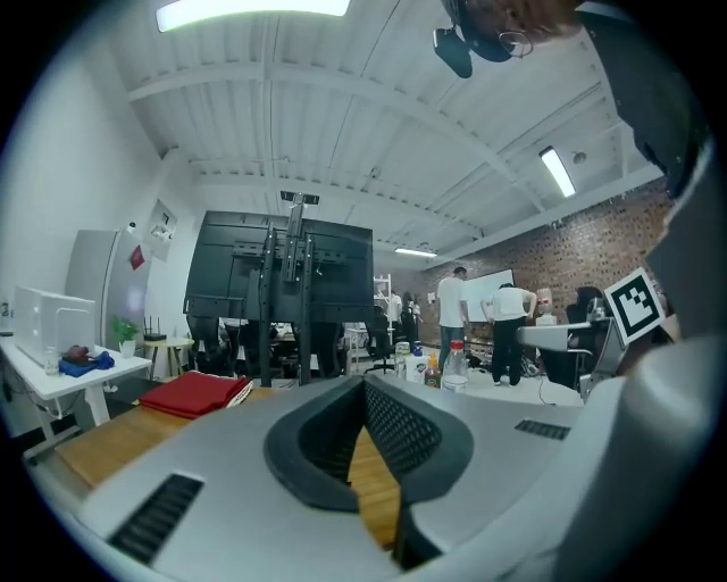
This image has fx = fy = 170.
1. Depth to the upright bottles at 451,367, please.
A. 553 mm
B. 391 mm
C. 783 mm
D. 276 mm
B.
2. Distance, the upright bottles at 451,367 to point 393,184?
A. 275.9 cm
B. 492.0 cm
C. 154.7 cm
A.
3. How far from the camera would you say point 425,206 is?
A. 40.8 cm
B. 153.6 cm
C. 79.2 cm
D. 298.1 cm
D.
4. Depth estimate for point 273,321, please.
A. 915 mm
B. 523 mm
A.
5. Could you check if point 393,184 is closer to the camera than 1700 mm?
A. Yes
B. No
B.
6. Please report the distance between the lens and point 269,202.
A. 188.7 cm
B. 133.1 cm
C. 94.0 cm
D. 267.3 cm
D.
